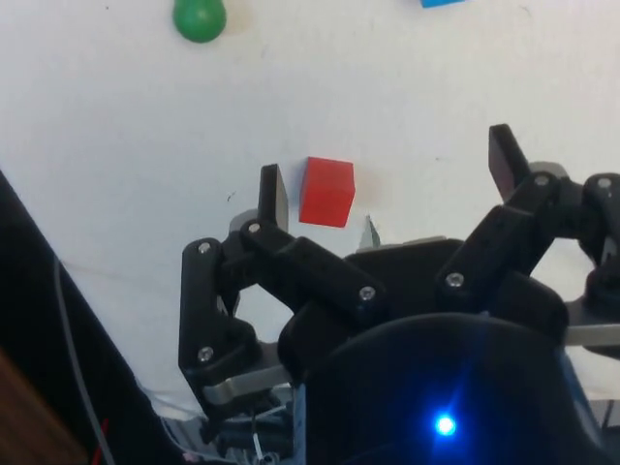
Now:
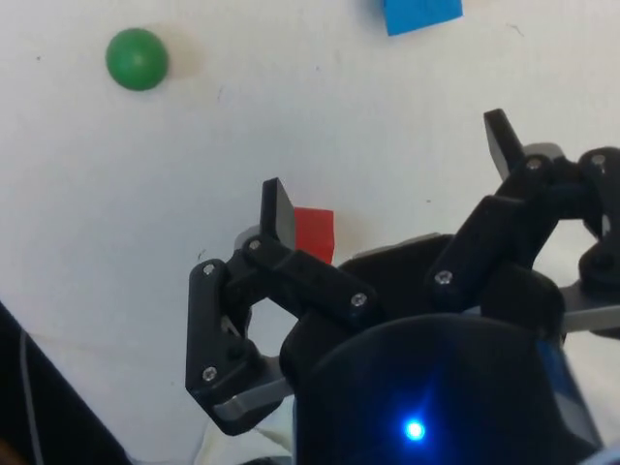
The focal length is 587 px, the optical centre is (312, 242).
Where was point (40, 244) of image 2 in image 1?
[83, 177]
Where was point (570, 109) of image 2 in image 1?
[566, 87]
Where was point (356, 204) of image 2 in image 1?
[373, 159]
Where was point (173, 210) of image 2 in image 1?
[209, 154]
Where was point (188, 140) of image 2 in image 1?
[231, 91]
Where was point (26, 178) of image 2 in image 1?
[80, 115]
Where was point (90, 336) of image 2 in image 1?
[118, 266]
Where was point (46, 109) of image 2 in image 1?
[107, 53]
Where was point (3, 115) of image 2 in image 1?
[67, 55]
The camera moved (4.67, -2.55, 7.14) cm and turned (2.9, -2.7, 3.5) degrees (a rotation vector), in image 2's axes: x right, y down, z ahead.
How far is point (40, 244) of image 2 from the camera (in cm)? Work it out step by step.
In image 1: (83, 177)
Lens distortion: small
Without the rotation = (83, 177) rotated by (-2.9, 2.7, -3.5) degrees = (113, 221)
Disparity in x = 113 - 40 = 73 px
Pixels from centre = 113 - 312 = -199 px
Depth = (focal length * move right - pixels from centre * move ahead) / disparity = (587 * 4.67 - (-199) * 7.14) / 73 = (2741.29 - (-1420.86)) / 73 = 4162.15 / 73 = 57.0 cm
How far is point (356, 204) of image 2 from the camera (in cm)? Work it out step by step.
In image 1: (373, 159)
Lens distortion: small
Without the rotation = (373, 159) rotated by (-2.9, 2.7, -3.5) degrees = (396, 184)
Disparity in x = 396 - 356 = 40 px
Pixels from centre = 396 - 312 = 84 px
Depth = (focal length * move right - pixels from centre * move ahead) / disparity = (587 * 4.67 - 84 * 7.14) / 40 = (2741.29 - 599.76) / 40 = 2141.53 / 40 = 53.5 cm
